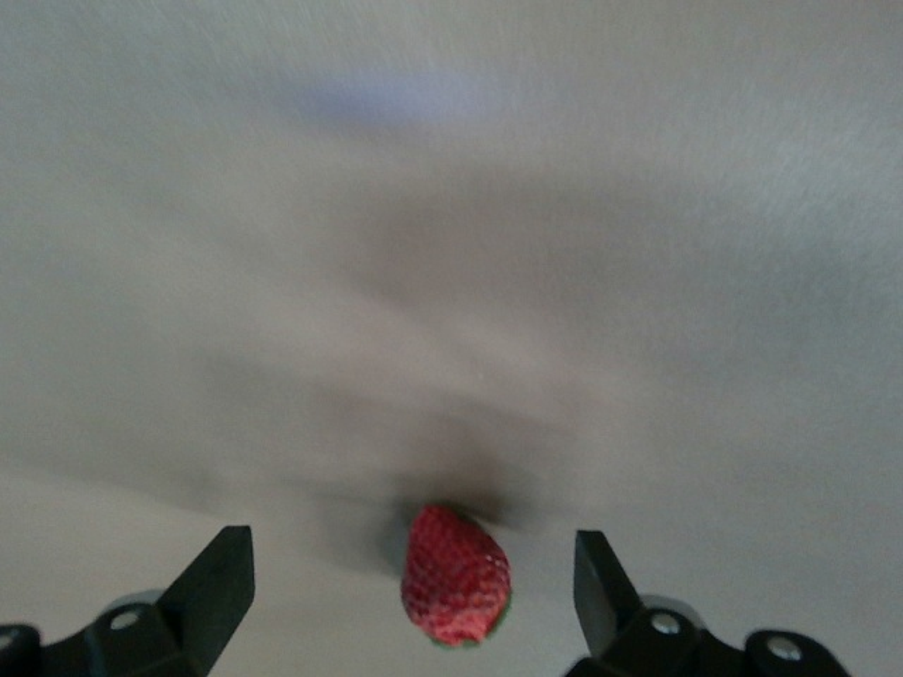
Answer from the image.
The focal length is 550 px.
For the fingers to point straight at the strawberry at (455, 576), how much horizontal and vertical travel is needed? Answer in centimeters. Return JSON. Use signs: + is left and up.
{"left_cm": -1.1, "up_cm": -0.1}
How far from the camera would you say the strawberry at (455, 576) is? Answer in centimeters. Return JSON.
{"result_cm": 14.5}
